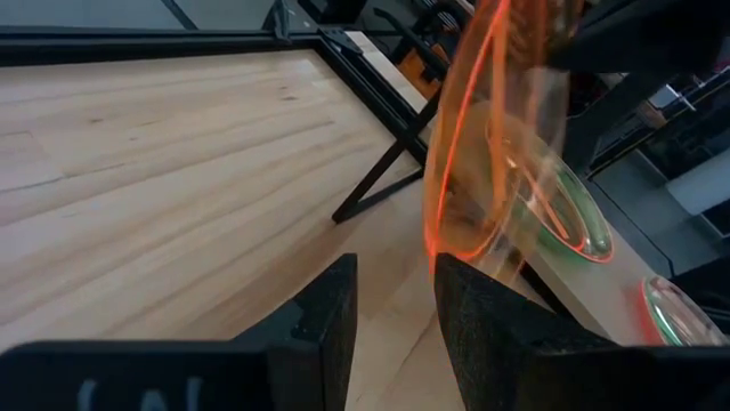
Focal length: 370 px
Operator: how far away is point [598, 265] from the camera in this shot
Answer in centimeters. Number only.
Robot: 32.5
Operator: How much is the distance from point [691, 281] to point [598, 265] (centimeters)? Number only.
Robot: 81.9
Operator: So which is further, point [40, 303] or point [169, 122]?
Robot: point [169, 122]
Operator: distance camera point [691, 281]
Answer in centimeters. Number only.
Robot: 88.7
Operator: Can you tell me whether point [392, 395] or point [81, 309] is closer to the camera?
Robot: point [81, 309]
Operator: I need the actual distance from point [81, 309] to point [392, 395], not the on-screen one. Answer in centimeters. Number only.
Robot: 23.5
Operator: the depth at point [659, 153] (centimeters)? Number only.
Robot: 401.2
